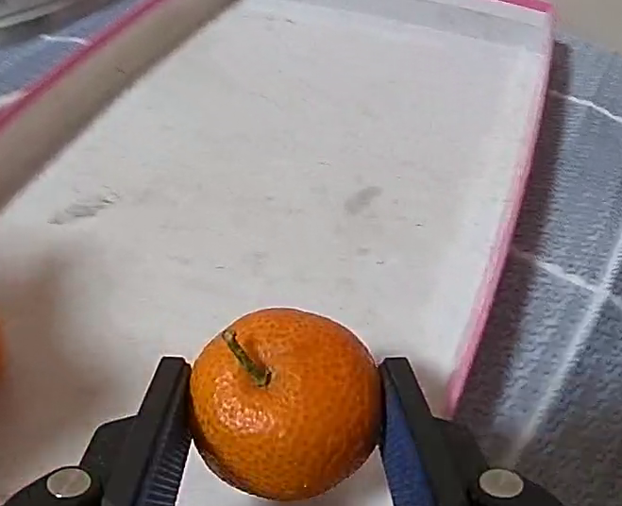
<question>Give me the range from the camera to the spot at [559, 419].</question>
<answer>The spot at [559, 419] sits about 15 centimetres away.</answer>
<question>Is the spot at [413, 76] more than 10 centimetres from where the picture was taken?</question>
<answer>Yep.</answer>
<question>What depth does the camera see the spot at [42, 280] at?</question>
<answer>Approximately 19 centimetres.</answer>
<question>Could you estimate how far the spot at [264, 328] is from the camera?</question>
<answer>11 centimetres or so.</answer>
